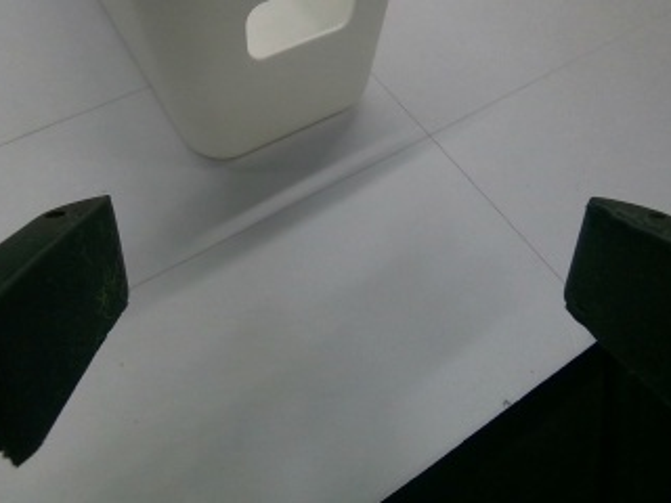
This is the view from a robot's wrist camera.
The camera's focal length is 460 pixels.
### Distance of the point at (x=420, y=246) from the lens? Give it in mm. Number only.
185

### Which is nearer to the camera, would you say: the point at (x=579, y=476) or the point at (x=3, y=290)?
point at (x=3, y=290)

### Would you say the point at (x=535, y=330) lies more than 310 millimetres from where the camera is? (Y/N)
N

